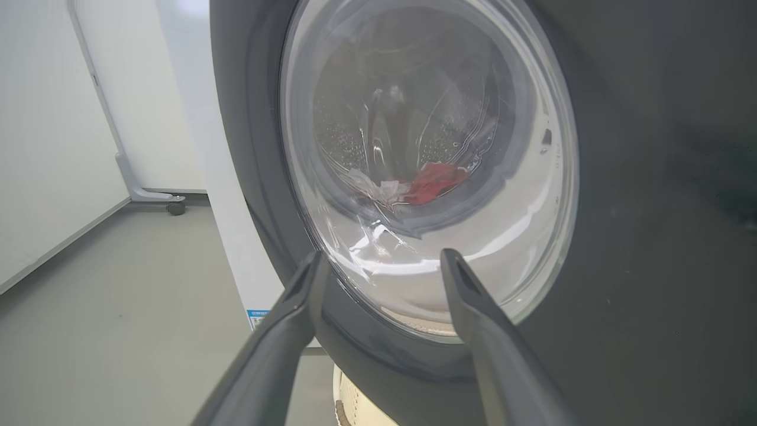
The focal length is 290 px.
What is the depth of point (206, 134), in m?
0.350
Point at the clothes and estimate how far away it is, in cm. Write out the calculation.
Location: (435, 181)
Edges: (404, 197), (454, 166)
Size in the image = sqrt((454 - 404)**2 + (197 - 166)**2) = 59 px
Actual size ~ 8.8 cm
Depth = focal length * actual size / size in the image = 290 * 8.8 / 59 = 43.3 cm
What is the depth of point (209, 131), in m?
0.347
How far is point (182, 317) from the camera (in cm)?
61.3
